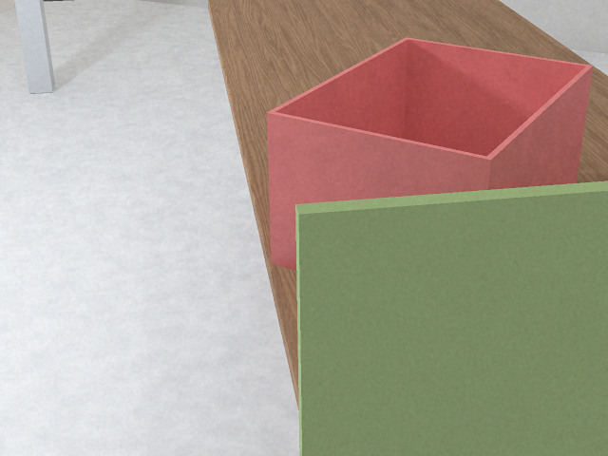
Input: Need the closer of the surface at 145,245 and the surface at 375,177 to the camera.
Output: surface at 375,177
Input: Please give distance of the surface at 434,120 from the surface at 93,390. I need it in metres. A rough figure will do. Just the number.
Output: 1.1
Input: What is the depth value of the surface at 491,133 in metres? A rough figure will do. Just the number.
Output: 1.4
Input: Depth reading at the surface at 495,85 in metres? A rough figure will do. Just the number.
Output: 1.4
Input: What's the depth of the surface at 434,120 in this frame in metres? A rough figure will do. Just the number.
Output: 1.5
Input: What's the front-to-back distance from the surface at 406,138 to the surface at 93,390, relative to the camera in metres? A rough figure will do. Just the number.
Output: 0.6
